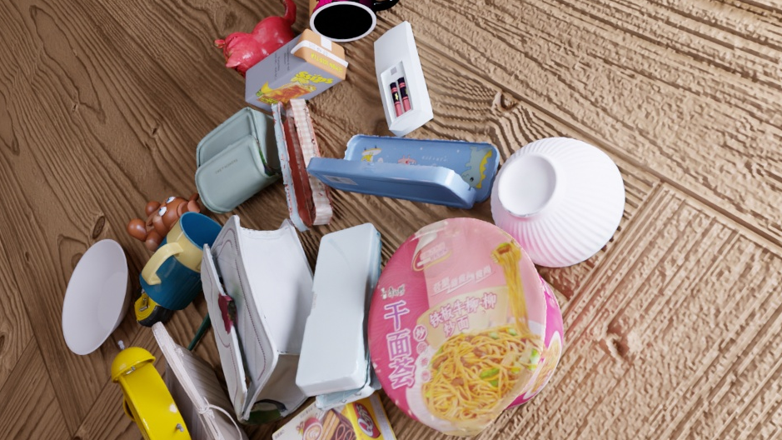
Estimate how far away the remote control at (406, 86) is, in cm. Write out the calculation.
Edge pixels: (388, 30), (413, 131)
Actual size across the view: about 11.8 cm
Apparent size = sqrt((413 - 388)^2 + (131 - 30)^2) = 104 px
Focal length: about 760 px
Distance from the camera = focal length * actual size / apparent size = 760 * 11.8 / 104 = 86.2 cm
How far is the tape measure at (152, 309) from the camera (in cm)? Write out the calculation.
Edge pixels: (138, 297), (168, 320)
Actual size across the view: about 5.2 cm
Apparent size = sqrt((168 - 138)^2 + (320 - 297)^2) = 38 px
Distance from the camera = focal length * actual size / apparent size = 760 * 5.2 / 38 = 104.0 cm
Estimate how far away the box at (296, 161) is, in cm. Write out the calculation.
Edge pixels: (279, 102), (308, 229)
Actual size across the view: about 16.0 cm
Apparent size = sqrt((308 - 279)^2 + (229 - 102)^2) = 130 px
Distance from the camera = focal length * actual size / apparent size = 760 * 16.0 / 130 = 93.5 cm
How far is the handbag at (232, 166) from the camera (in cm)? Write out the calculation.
Edge pixels: (238, 111), (238, 206)
Actual size across the view: about 12.5 cm
Apparent size = 206 - 111 = 95 px
Distance from the camera = focal length * actual size / apparent size = 760 * 12.5 / 95 = 100.0 cm
